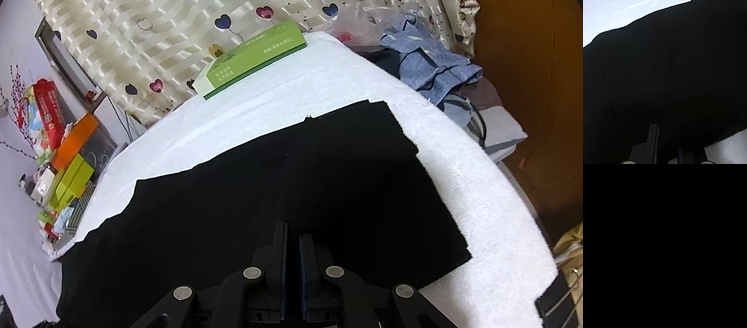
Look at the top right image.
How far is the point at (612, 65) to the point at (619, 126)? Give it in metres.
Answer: 0.065 m
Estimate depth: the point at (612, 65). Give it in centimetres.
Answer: 17.5 cm
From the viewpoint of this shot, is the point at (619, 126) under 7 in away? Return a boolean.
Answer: true
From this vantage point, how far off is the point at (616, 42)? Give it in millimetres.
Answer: 199 mm
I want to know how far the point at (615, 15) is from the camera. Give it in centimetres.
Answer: 31.1 cm
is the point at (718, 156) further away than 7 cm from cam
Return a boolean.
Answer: true
